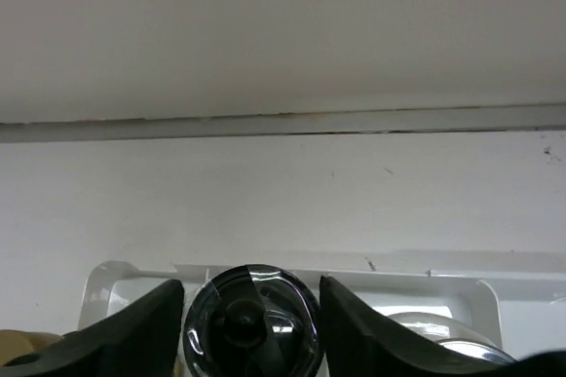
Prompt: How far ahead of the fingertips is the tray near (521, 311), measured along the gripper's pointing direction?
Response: 4.9 centimeters

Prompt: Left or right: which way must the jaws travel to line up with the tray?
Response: Right

